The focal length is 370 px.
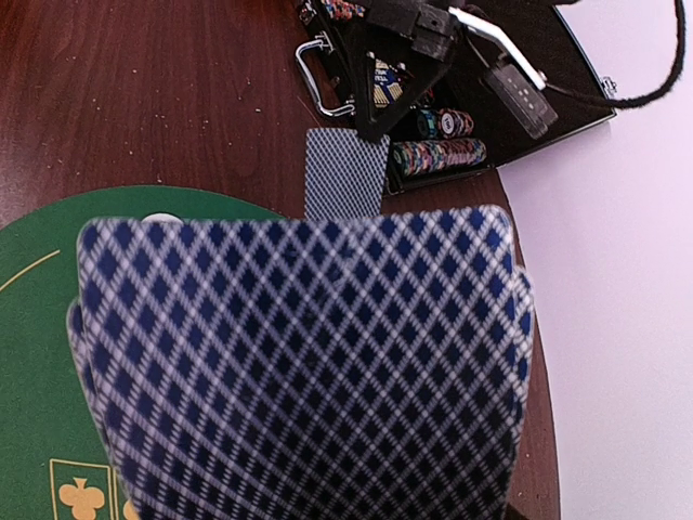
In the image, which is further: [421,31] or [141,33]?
[141,33]

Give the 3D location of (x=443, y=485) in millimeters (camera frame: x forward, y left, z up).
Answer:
(50, -15, -37)

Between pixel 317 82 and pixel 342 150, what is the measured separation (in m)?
0.172

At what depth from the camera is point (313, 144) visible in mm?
255

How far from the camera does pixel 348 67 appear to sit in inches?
14.63

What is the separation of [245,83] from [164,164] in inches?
4.92

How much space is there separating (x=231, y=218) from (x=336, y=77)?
0.215 metres

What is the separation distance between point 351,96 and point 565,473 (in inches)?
25.91

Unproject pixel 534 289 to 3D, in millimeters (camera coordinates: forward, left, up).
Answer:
(538, -293, -52)

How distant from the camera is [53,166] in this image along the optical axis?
0.677ft

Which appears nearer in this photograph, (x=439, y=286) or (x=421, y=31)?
(x=439, y=286)

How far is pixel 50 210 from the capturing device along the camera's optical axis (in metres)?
0.199

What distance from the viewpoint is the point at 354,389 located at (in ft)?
0.159

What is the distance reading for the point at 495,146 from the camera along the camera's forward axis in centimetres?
48.4

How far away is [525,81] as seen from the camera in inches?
7.45

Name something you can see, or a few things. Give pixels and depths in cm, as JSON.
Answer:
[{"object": "fanned deck", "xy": [304, 369], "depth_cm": 4.8}]

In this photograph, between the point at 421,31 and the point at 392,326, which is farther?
the point at 421,31

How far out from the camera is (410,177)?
0.386 meters
